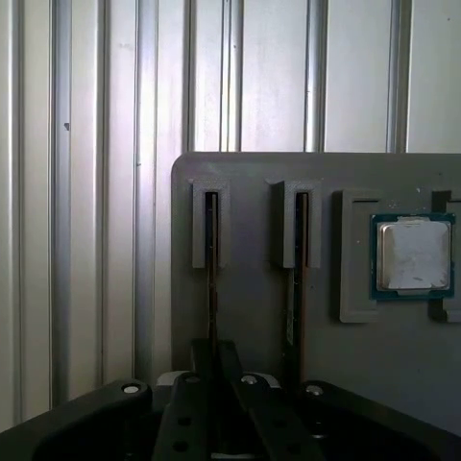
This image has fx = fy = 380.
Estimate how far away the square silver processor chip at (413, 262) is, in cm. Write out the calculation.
Actual size ≈ 3.3 cm
Edge pixels: (413, 217), (413, 293)
Size in pixels = 293 - 217 = 76 px
Distance = focal length × actual size / size in pixels = 380 × 3.3 / 76 = 16.5 cm
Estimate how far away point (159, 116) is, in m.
0.18
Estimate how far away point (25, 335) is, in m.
0.18
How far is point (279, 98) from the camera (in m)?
0.18
